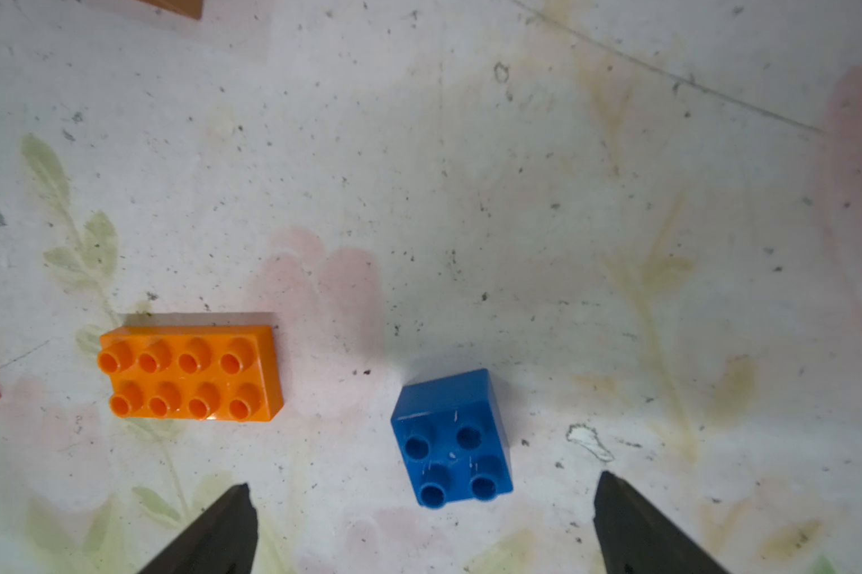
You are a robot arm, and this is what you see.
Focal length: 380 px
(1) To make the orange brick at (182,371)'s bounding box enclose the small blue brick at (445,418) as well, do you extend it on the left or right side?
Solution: Right.
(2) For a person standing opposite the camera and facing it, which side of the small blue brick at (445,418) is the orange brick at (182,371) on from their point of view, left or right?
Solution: Right.
